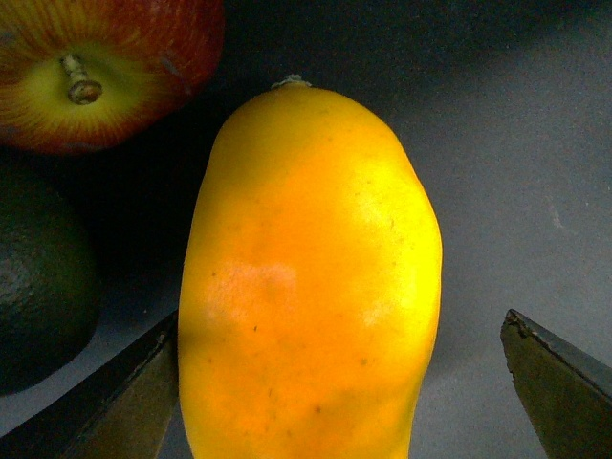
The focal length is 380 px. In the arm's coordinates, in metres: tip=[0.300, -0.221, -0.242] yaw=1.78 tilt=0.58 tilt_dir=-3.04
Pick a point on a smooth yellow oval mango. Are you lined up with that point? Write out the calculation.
Smooth yellow oval mango: at (307, 287)
Going straight down, the gripper lands at: (336, 319)
Gap right in the picture ≈ -0.009 m
Gap up in the picture ≈ 0.010 m
Picture right, in the arm's axes = (cos(yaw), sin(yaw)) = (cos(1.78), sin(1.78)) = (-0.208, 0.978)
Picture up, in the arm's axes = (-sin(yaw), cos(yaw)) = (-0.978, -0.208)
Move = gap right * picture right + gap up * picture up = -0.009 * (-0.208, 0.978) + 0.010 * (-0.978, -0.208) = (-0.008, -0.011) m
New position = tip + move = (0.300, -0.221) + (-0.008, -0.011) = (0.292, -0.232) m
Length of the move = sqrt((-0.008)^2 + (-0.011)^2) = 0.014 m
Lined up (within 0.02 m)? 0.014 < 0.02, so yes
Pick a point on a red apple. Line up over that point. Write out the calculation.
Red apple: at (104, 67)
Going straight down, the gripper lands at: (336, 319)
Gap right in the picture ≈ -0.053 m
Gap up in the picture ≈ 0.056 m
Picture right, in the arm's axes = (cos(yaw), sin(yaw)) = (cos(1.78), sin(1.78)) = (-0.208, 0.978)
Picture up, in the arm's axes = (-sin(yaw), cos(yaw)) = (-0.978, -0.208)
Move = gap right * picture right + gap up * picture up = -0.053 * (-0.208, 0.978) + 0.056 * (-0.978, -0.208) = (-0.044, -0.063) m
New position = tip + move = (0.300, -0.221) + (-0.044, -0.063) = (0.256, -0.284) m
Length of the move = sqrt((-0.044)^2 + (-0.063)^2) = 0.077 m
Lined up already (within 0.02 m)? 0.077 >= 0.02, so no
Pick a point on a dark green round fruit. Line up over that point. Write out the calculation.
Dark green round fruit: at (38, 277)
Going straight down, the gripper lands at: (336, 319)
Gap right in the picture ≈ -0.070 m
Gap up in the picture ≈ 0.011 m
Picture right, in the arm's axes = (cos(yaw), sin(yaw)) = (cos(1.78), sin(1.78)) = (-0.208, 0.978)
Picture up, in the arm's axes = (-sin(yaw), cos(yaw)) = (-0.978, -0.208)
Move = gap right * picture right + gap up * picture up = -0.070 * (-0.208, 0.978) + 0.011 * (-0.978, -0.208) = (0.004, -0.071) m
New position = tip + move = (0.300, -0.221) + (0.004, -0.071) = (0.304, -0.292) m
Length of the move = sqrt(0.004^2 + (-0.071)^2) = 0.071 m
Lined up already (within 0.02 m)? 0.071 >= 0.02, so no
